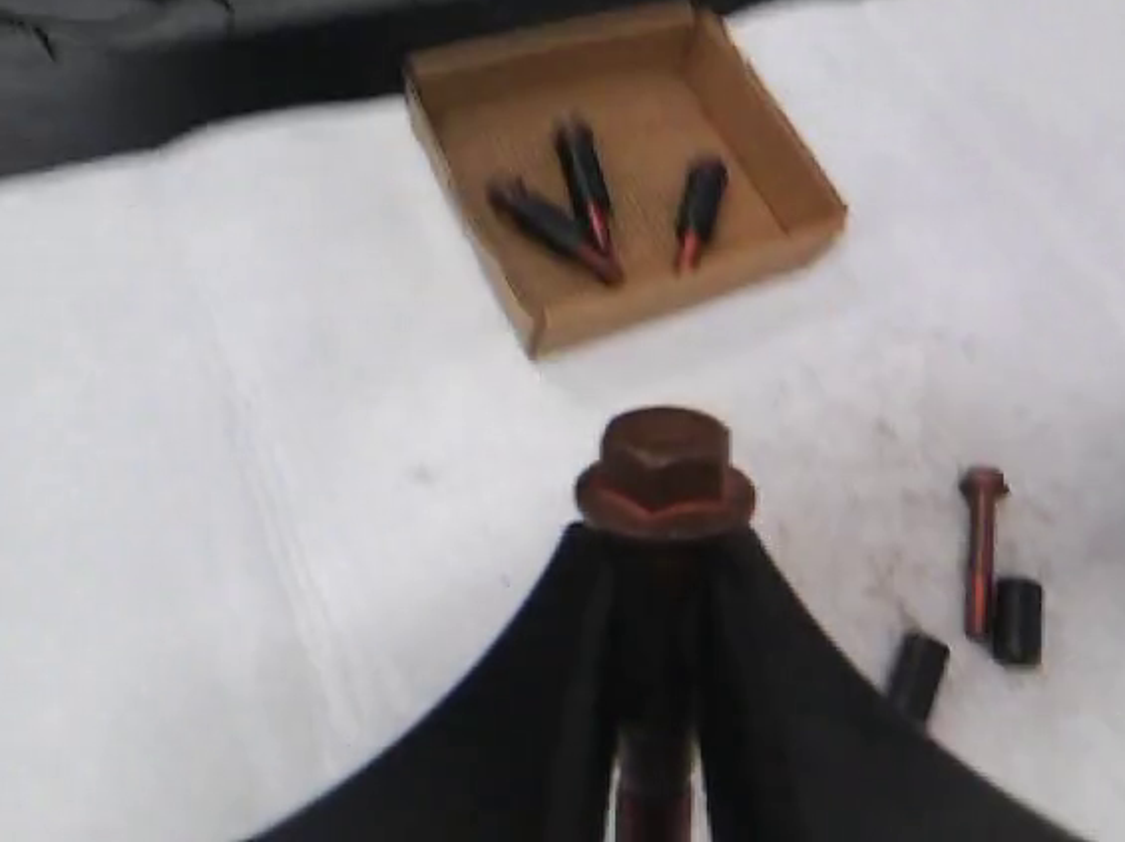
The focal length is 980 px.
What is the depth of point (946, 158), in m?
0.552
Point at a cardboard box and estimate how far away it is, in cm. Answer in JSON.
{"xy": [658, 76], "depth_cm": 53.9}
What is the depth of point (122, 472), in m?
0.364
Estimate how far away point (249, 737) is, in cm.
32.4
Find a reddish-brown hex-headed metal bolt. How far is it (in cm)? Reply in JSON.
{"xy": [984, 484], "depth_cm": 42.4}
